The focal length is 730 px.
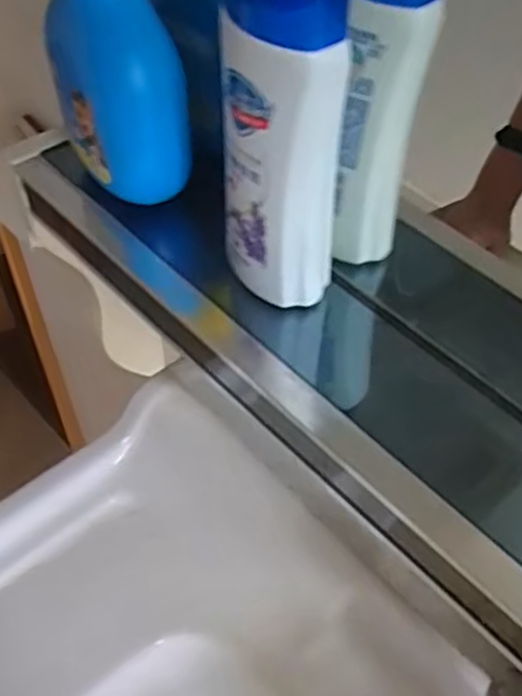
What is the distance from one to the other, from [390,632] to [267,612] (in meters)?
0.106

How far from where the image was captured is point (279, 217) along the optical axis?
32.1cm

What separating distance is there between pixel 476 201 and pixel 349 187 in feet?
1.855

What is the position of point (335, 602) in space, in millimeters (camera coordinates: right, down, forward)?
(57, 196, 554)

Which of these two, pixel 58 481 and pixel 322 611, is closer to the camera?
pixel 322 611

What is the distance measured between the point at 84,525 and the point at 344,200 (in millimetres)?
411

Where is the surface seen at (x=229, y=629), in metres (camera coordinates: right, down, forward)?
(-0.025, 0.227, 0.585)

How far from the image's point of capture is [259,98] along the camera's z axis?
11.13 inches

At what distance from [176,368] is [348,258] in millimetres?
317

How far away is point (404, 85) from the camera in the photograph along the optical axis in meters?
0.315

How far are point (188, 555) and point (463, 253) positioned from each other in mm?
371

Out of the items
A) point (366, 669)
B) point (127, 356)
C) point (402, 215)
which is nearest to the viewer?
point (402, 215)

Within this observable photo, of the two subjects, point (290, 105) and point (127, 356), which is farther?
point (127, 356)

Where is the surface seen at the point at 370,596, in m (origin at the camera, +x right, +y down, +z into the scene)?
(0.082, 0.185, 0.537)

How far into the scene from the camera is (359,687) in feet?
1.757

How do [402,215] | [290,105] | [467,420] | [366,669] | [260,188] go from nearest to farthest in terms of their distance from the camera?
[290,105], [260,188], [402,215], [366,669], [467,420]

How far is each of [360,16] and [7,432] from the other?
161.2 cm

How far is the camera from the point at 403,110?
1.069 ft

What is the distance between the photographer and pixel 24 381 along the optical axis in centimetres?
171.2

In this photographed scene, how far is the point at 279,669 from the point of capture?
0.564 m

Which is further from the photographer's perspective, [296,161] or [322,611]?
[322,611]

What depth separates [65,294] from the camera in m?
1.550

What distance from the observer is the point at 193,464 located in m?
0.652
